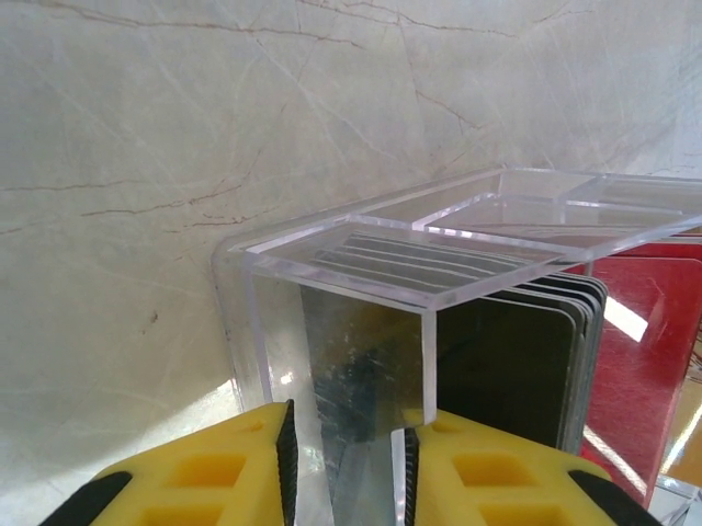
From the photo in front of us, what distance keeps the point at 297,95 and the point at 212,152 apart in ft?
0.072

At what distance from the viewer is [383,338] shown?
75 millimetres

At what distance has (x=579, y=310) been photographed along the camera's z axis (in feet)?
0.216

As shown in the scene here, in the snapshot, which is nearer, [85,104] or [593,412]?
[85,104]

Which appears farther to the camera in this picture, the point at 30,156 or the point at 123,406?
the point at 123,406

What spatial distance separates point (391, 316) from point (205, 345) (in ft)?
0.150

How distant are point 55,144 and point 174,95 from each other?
0.070 ft

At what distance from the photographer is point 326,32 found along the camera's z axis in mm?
90

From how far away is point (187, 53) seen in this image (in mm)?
76

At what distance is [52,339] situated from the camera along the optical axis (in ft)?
0.253

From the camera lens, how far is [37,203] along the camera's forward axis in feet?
0.231

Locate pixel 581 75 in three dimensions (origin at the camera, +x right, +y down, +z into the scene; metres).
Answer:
(0.081, -0.065, 0.146)

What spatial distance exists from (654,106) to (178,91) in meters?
0.196

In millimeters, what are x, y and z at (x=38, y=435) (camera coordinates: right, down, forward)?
(-58, 32, 81)

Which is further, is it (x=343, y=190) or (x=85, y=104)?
(x=343, y=190)

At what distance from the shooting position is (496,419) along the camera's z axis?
0.266 feet

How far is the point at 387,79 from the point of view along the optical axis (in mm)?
102
